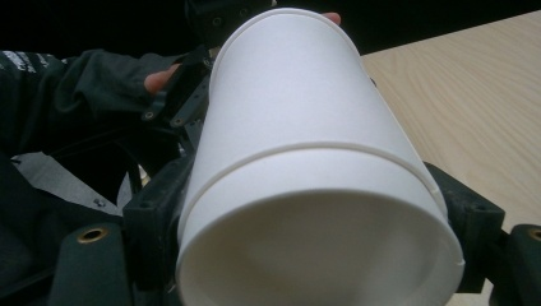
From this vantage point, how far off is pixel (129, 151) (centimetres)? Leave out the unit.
45.5
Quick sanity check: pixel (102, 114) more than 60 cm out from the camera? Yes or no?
No
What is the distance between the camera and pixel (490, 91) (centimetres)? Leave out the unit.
32.3
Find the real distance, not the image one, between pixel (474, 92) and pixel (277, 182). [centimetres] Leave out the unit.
37.8
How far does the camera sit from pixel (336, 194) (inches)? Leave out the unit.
1.9
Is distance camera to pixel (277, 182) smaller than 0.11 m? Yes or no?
Yes
